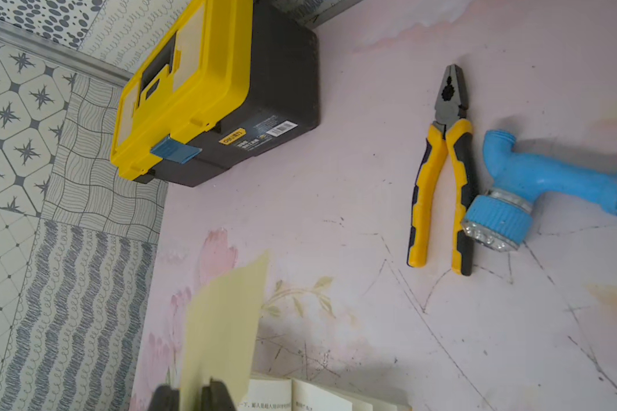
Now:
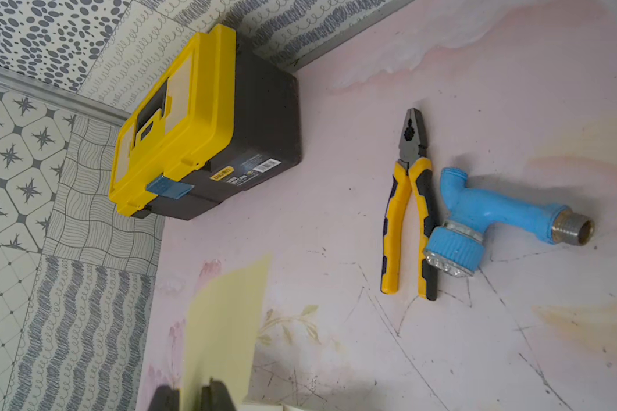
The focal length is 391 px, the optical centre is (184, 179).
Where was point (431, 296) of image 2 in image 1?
[466, 271]
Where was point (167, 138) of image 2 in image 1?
[175, 96]
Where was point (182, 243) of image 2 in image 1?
[186, 211]
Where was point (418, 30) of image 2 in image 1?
out of view
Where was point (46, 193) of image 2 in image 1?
[45, 155]
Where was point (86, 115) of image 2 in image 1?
[87, 74]
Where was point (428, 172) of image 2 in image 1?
[468, 136]
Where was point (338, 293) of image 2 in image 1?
[356, 265]
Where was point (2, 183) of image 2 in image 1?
out of view
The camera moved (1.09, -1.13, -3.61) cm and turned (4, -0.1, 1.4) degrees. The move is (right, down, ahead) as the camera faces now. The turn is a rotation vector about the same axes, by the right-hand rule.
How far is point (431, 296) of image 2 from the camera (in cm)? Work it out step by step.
Same point in image 1: (466, 271)
Lens distortion: small, but non-square pixels can throw off triangulation
Depth ≈ 34.5 cm
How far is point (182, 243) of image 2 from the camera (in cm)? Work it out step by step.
Same point in image 1: (186, 211)
Lens distortion: small
Without the rotation = (186, 211) rotated by (-4, 0.1, -1.4) degrees = (188, 239)
Disparity in x = 188 - 182 = 6 px, too small to triangulate
Depth ≈ 82.9 cm
